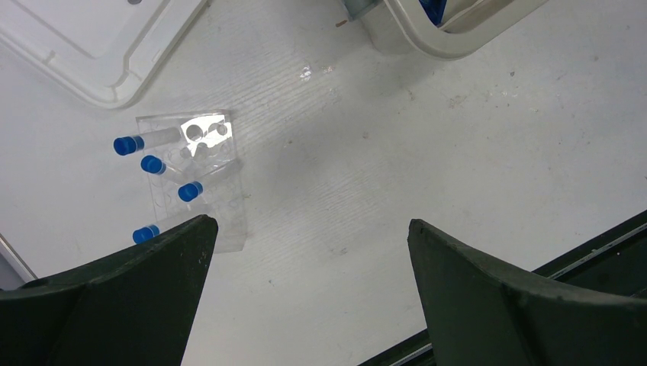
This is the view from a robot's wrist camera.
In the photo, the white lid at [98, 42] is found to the left of the gripper.
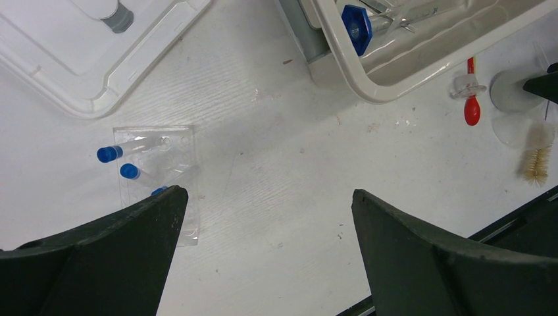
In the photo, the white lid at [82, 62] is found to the left of the gripper.
